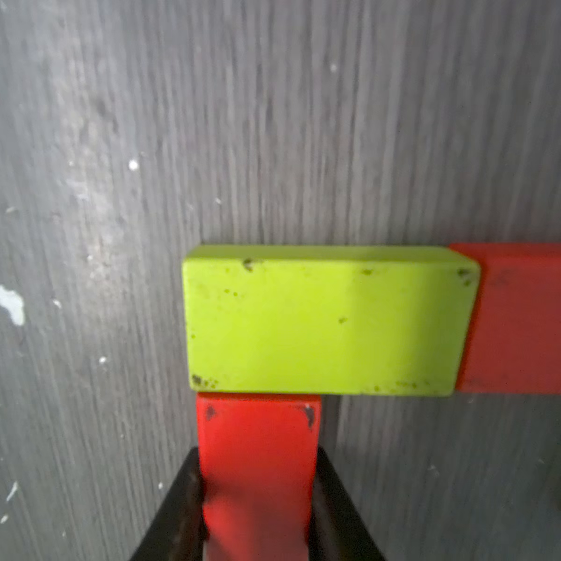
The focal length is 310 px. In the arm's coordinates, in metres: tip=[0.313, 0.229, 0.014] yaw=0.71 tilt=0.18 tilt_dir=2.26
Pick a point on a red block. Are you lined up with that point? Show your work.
Red block: at (258, 451)
Going straight down, the gripper lands at: (262, 462)
Offset right in the picture ~ -0.001 m
Offset up in the picture ~ 0.021 m
Picture right, in the arm's axes = (cos(yaw), sin(yaw)) = (cos(0.71), sin(0.71)) = (0.758, 0.652)
Picture up, in the arm's axes = (-sin(yaw), cos(yaw)) = (-0.652, 0.758)
Move = offset right * picture right + offset up * picture up = -0.001 * (0.758, 0.652) + 0.021 * (-0.652, 0.758) = (-0.014, 0.015) m
Target = tip + move = (0.313, 0.229) + (-0.014, 0.015) = (0.299, 0.244) m
Length of the move = sqrt((-0.014)**2 + 0.015**2) = 0.021 m
Lined up (within 0.02 m)? 0.021 >= 0.02, so no
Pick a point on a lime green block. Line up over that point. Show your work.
Lime green block: at (328, 320)
Going straight down, the gripper lands at: (262, 462)
Offset right in the picture ~ 0.013 m
Offset up in the picture ~ 0.051 m
Picture right, in the arm's axes = (cos(yaw), sin(yaw)) = (cos(0.71), sin(0.71)) = (0.758, 0.652)
Picture up, in the arm's axes = (-sin(yaw), cos(yaw)) = (-0.652, 0.758)
Move = offset right * picture right + offset up * picture up = 0.013 * (0.758, 0.652) + 0.051 * (-0.652, 0.758) = (-0.023, 0.047) m
Target = tip + move = (0.313, 0.229) + (-0.023, 0.047) = (0.290, 0.276) m
Length of the move = sqrt((-0.023)**2 + 0.047**2) = 0.052 m
Lined up before the move (within 0.02 m)? 0.052 >= 0.02, so no
